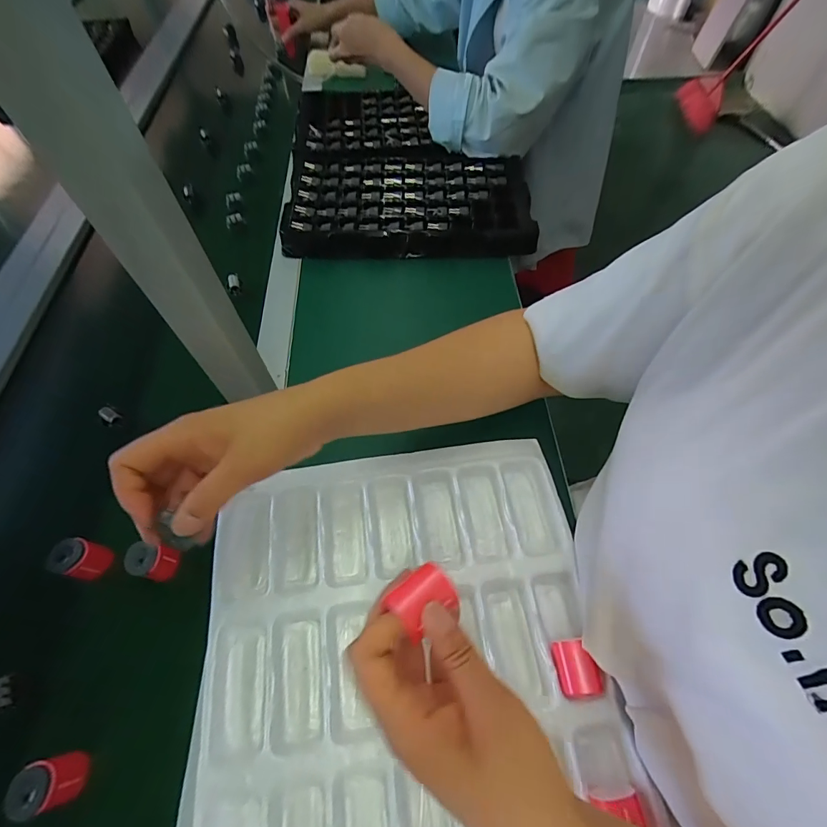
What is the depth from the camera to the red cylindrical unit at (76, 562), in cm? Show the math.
Opposite edges: (50, 551), (111, 567)
True span across the view ≈ 5.6 cm
Span in pixels = √((111 - 50)² + (567 - 551)²) = 63 px
Focal length ≈ 410 px
Depth = focal length × true span / span in pixels = 410 × 5.6 / 63 = 36.4 cm
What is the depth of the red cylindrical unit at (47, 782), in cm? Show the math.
Opposite edges: (2, 805), (91, 764)
True span across the view ≈ 7.1 cm
Span in pixels = √((91 - 2)² + (805 - 764)²) = 98 px
Depth = focal length × true span / span in pixels = 410 × 7.1 / 98 = 29.7 cm
